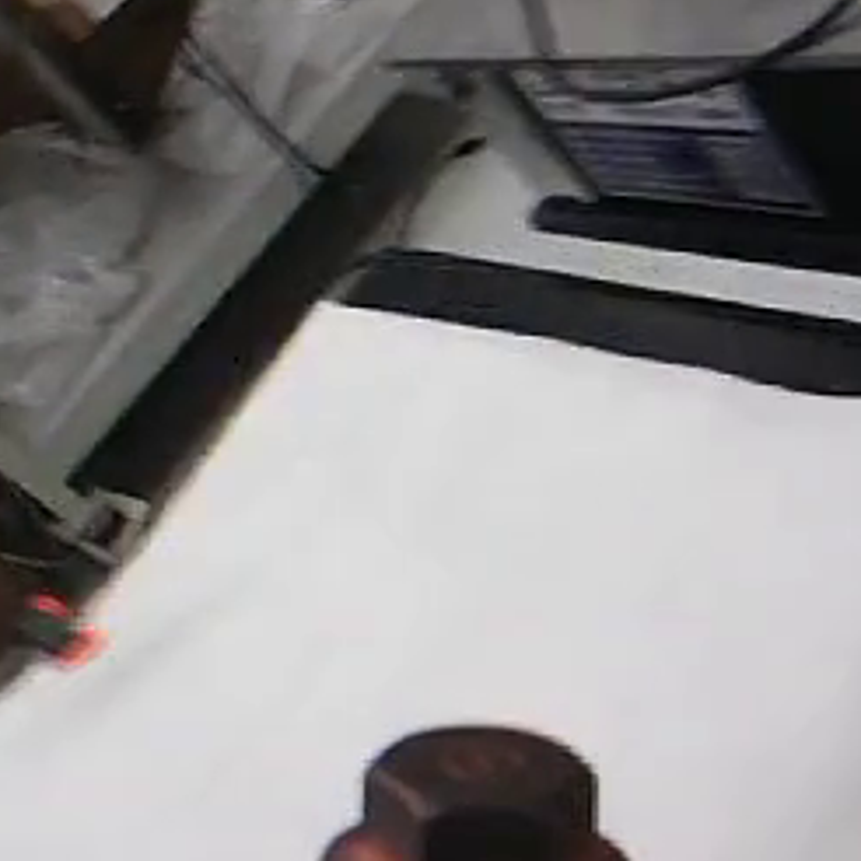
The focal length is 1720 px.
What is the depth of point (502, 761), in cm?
10.5
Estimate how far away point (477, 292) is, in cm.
63.6
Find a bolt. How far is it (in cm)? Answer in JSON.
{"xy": [474, 845], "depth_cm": 9.9}
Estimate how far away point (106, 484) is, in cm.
267.5
